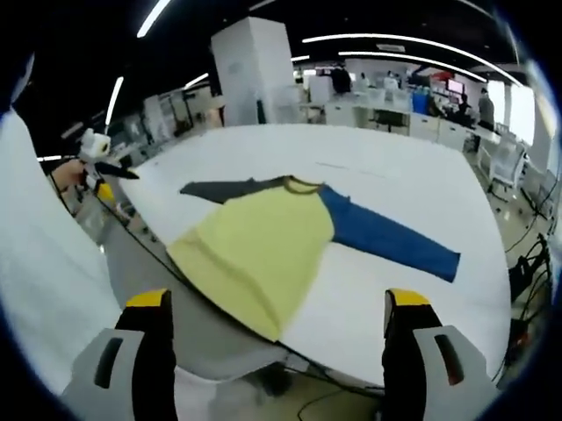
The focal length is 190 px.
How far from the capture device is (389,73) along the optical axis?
3.69 metres

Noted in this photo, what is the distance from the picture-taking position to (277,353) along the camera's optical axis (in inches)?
8.70

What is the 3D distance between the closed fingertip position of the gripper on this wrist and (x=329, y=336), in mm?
185

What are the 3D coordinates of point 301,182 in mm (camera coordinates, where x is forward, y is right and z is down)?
(591, 77, -91)

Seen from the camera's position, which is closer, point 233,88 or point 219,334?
point 219,334

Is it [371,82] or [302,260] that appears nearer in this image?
[302,260]

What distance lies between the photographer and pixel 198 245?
1.427ft

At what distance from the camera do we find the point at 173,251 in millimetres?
436

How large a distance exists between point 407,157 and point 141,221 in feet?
3.72

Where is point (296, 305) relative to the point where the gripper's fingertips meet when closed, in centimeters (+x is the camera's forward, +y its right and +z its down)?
(15.4, 2.0, 10.2)

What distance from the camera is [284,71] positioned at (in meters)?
2.70

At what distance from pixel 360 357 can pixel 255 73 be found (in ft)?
10.95

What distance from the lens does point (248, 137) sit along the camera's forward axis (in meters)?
1.21

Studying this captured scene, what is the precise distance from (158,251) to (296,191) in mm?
445

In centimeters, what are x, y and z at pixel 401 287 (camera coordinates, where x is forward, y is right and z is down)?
(26.2, 22.4, 13.8)

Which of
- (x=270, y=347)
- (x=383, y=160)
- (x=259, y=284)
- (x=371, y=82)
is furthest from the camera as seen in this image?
(x=371, y=82)

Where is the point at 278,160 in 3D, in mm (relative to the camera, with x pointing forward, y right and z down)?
(769, 5, -212)

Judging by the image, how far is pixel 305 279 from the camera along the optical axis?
32.0 centimetres

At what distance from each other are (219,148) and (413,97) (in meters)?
2.35

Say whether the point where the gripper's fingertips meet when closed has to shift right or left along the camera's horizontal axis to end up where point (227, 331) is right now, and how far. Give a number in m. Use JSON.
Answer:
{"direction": "left", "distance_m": 0.096}

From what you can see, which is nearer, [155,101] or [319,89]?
[319,89]

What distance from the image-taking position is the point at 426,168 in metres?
0.55

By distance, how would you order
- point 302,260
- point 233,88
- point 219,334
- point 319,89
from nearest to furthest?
point 219,334 < point 302,260 < point 319,89 < point 233,88

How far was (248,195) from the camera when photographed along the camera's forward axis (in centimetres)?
58.5

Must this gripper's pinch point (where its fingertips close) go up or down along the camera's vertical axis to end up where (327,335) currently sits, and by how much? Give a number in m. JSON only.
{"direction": "down", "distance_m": 0.136}

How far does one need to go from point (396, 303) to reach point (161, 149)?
6210 mm

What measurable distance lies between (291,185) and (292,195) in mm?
54
